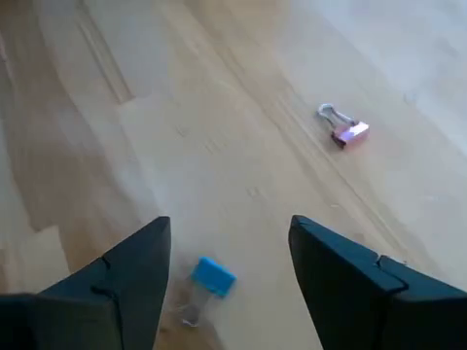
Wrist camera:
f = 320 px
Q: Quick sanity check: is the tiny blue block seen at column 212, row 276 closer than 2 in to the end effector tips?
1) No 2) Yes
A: 2
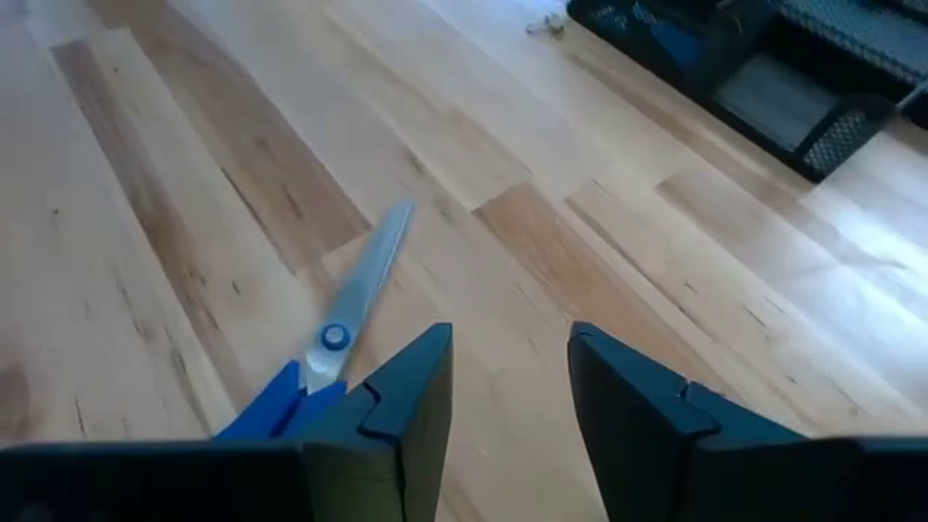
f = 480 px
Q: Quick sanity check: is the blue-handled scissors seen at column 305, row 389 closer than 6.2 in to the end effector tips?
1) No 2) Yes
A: 2
